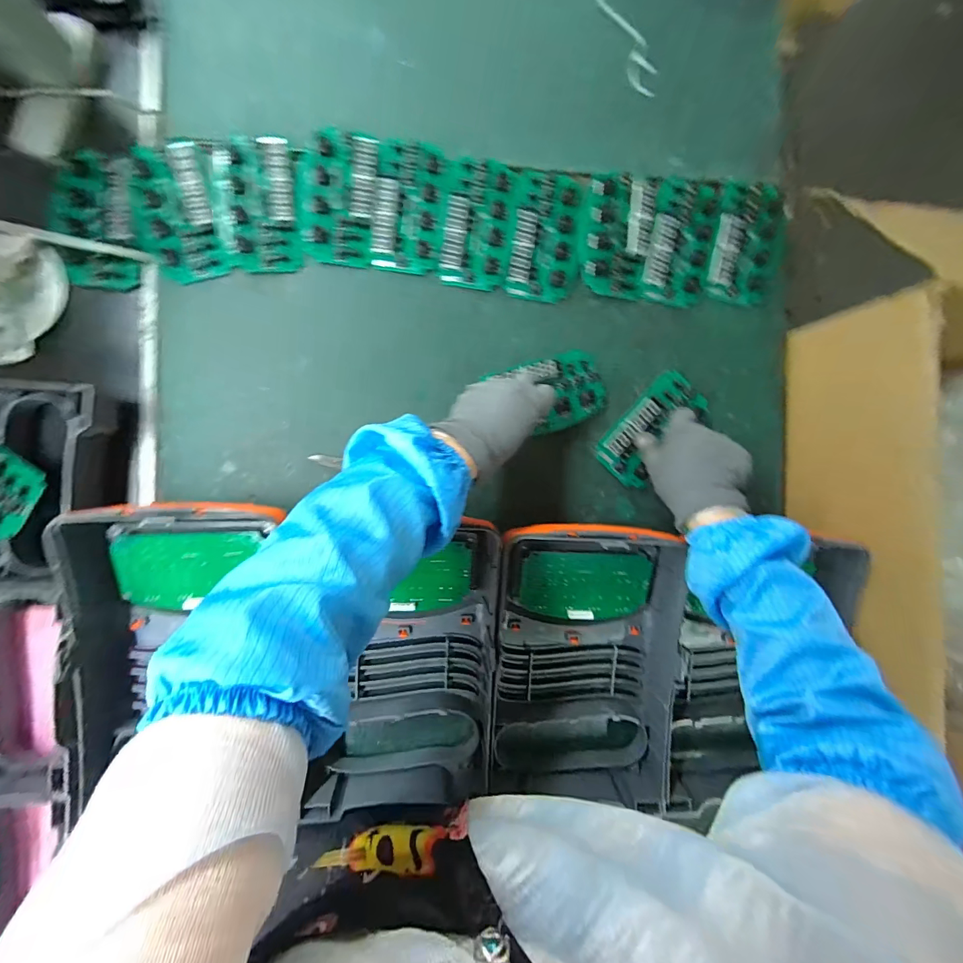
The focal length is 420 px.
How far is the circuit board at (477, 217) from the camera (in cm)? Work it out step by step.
Edge pixels: (488, 161), (469, 289)
Real size ≈ 14.8 cm
Apparent size = √((488 − 469)² + (289 − 161)²) = 129 px
Depth = focal length × real size ÷ apparent size = 420 × 14.8 ÷ 129 = 48.2 cm
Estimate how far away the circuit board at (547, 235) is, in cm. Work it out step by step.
Edge pixels: (553, 172), (536, 301)
Real size ≈ 15.2 cm
Apparent size = √((553 − 536)² + (301 − 172)²) = 130 px
Depth = focal length × real size ÷ apparent size = 420 × 15.2 ÷ 130 = 49.1 cm
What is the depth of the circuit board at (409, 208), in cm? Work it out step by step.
Edge pixels: (417, 143), (399, 272)
Real size ≈ 14.8 cm
Apparent size = √((417 − 399)² + (272 − 143)²) = 130 px
Depth = focal length × real size ÷ apparent size = 420 × 14.8 ÷ 130 = 47.8 cm
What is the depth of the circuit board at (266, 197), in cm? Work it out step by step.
Edge pixels: (259, 138), (268, 273)
Real size ≈ 14.8 cm
Apparent size = √((268 − 259)² + (273 − 138)²) = 135 px
Depth = focal length × real size ÷ apparent size = 420 × 14.8 ÷ 135 = 46.0 cm
